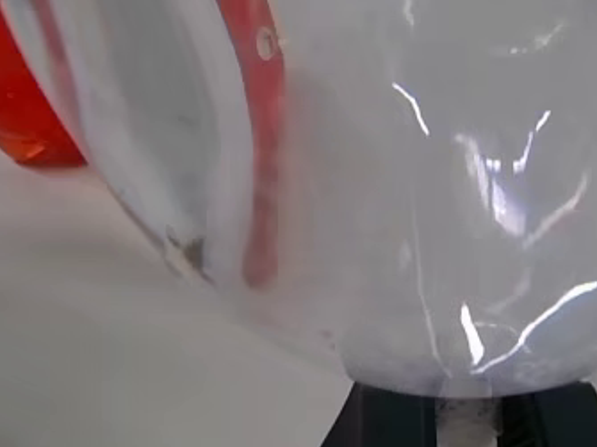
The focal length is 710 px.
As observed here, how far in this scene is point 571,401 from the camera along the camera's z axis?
0.223 feet

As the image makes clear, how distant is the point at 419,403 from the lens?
0.228 feet

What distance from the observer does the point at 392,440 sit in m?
0.066

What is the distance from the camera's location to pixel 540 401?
6.8 cm

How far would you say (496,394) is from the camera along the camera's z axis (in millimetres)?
72

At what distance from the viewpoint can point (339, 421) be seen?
0.229ft
